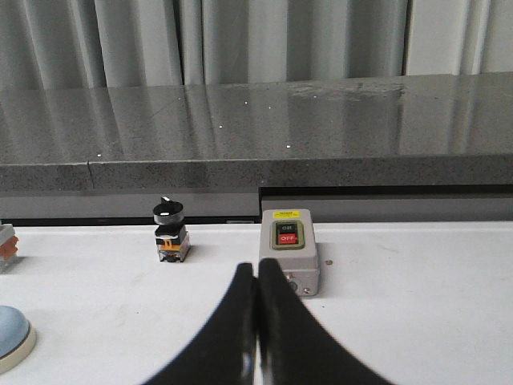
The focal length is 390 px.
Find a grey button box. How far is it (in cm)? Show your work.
Location: (288, 250)
Edges: (259, 253), (317, 253)
Size in pixels = 317 − 259 = 58 px
Actual size ≈ 5.7 cm
Depth = focal length × actual size ÷ size in pixels = 390 × 5.7 ÷ 58 = 38.3 cm
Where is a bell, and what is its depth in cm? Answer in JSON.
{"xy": [12, 337], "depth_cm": 33.6}
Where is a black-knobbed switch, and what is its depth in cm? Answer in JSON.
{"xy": [169, 231], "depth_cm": 44.8}
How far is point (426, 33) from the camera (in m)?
0.99
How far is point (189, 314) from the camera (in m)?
0.39
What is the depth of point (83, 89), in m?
1.08
